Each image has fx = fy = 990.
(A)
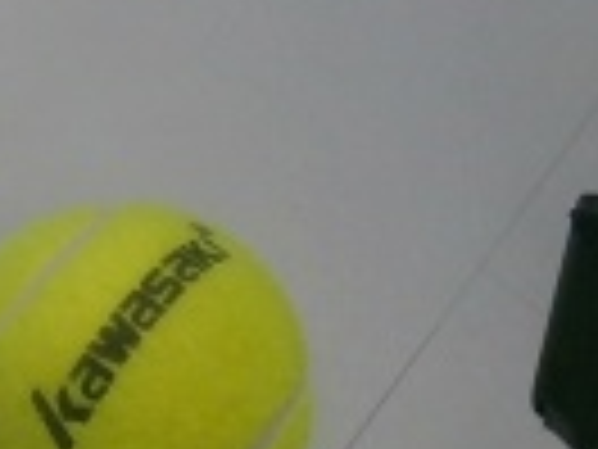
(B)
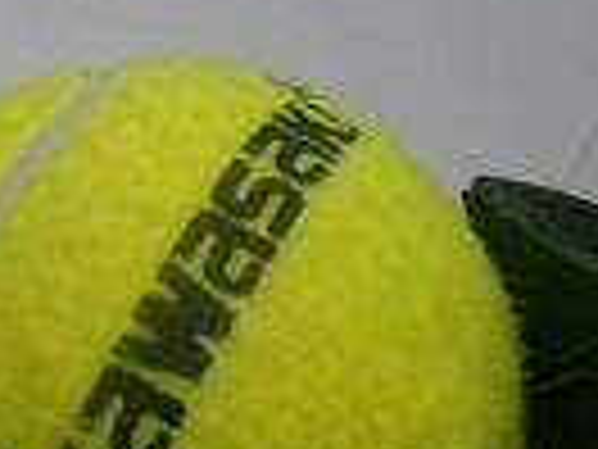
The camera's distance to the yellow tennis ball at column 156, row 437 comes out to 0.07 m.
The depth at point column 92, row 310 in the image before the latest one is 0.14 m.
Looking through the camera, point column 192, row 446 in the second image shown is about 0.07 m away.
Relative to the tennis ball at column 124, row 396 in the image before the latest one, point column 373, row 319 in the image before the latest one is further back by 0.11 m.
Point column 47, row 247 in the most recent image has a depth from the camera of 0.08 m.
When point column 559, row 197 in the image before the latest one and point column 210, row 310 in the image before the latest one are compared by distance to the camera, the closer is point column 210, row 310 in the image before the latest one.
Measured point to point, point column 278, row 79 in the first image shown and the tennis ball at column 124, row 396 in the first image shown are 0.17 m apart.
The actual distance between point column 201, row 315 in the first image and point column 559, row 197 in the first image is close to 0.18 m.
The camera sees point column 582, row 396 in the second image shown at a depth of 0.10 m.
